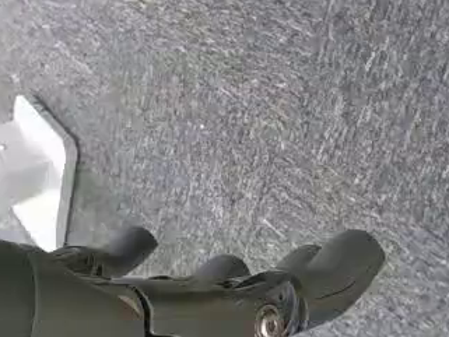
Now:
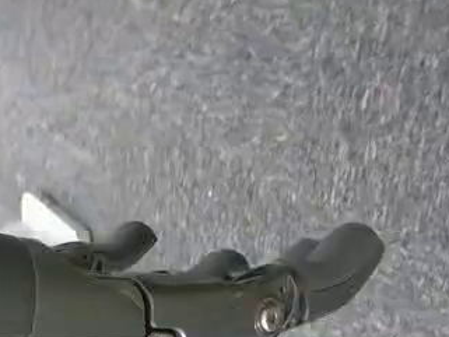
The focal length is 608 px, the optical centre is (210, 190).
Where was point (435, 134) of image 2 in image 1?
[431, 109]
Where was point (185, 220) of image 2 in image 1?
[173, 148]
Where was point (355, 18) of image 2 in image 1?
out of view
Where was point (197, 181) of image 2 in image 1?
[191, 112]
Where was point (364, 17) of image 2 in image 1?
out of view
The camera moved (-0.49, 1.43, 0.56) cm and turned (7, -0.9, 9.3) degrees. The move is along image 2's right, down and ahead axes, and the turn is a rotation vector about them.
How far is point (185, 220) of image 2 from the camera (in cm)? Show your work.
Same point in image 1: (173, 148)
Lens distortion: small
Corrected for the turn = (173, 148) rotated by (-7, 0.9, -9.3) degrees = (182, 228)
Shift in y = 228 - 220 = 8 px, too small to triangulate
Estimated depth ≈ 100.9 cm
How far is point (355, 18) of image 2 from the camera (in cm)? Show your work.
Same point in image 1: out of view, so can't triangulate
Estimated depth ≈ 70.3 cm
